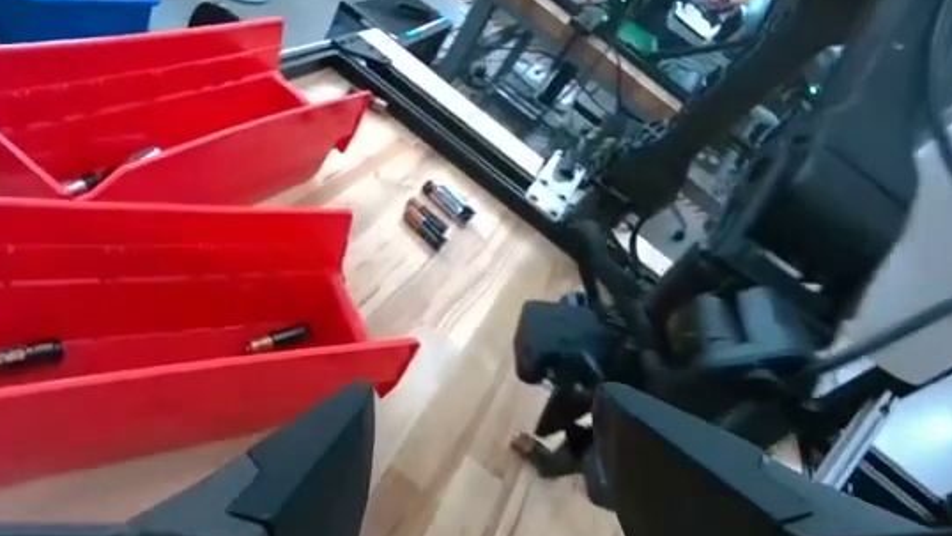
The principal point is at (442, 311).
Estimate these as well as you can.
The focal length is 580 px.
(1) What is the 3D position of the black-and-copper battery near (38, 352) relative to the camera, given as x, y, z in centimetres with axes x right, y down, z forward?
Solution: [-21.2, 2.2, 29.8]
